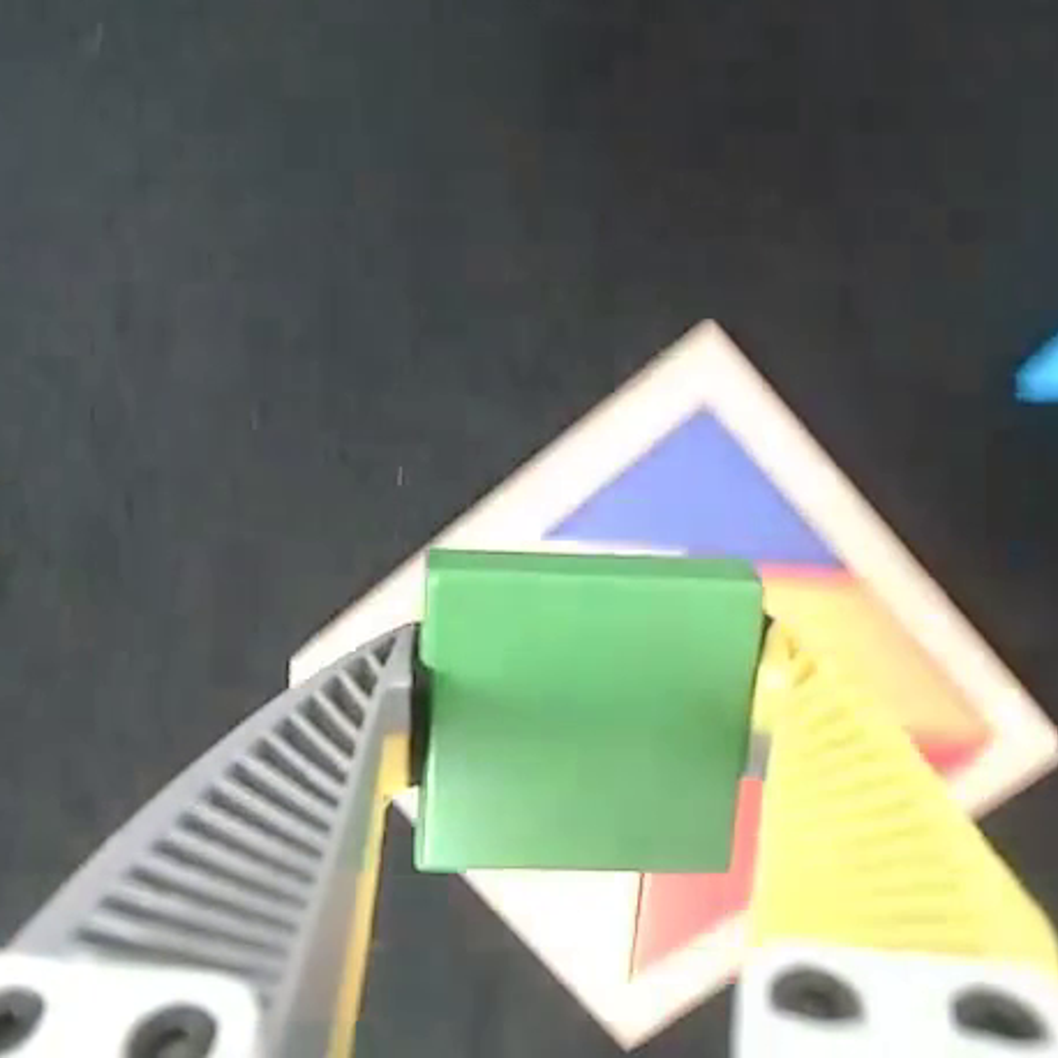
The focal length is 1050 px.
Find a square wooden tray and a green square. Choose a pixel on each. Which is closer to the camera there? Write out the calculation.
Square wooden tray: pixel (705, 347), depth ≈ 21.6 cm
Green square: pixel (590, 740), depth ≈ 12.0 cm
Depths: 12.0 < 21.6
Answer: green square
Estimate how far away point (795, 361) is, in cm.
21.7
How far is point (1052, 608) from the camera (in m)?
0.224
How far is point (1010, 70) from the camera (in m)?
0.203
